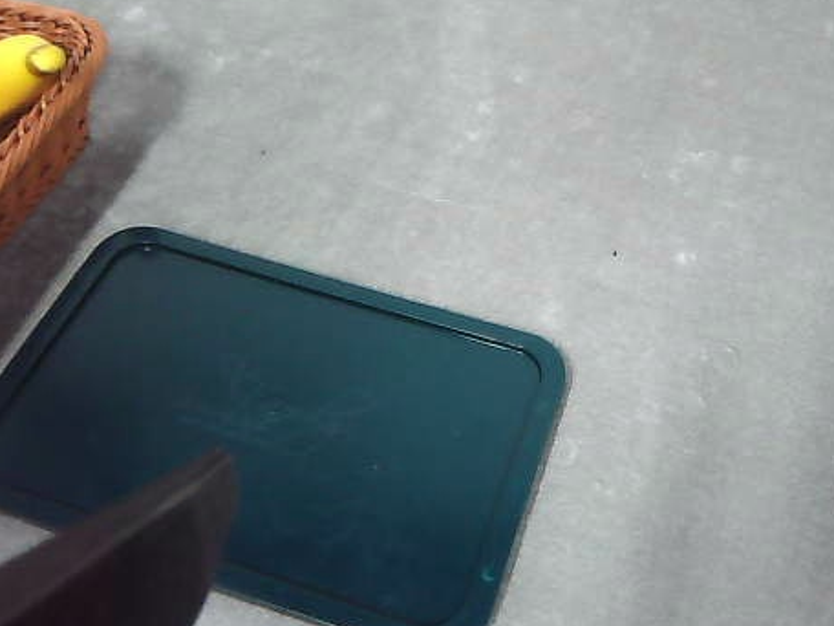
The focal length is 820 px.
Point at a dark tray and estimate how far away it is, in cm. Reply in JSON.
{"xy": [386, 425], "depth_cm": 40.8}
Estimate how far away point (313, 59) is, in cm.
56.0
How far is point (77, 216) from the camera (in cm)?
47.6
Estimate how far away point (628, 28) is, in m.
0.592
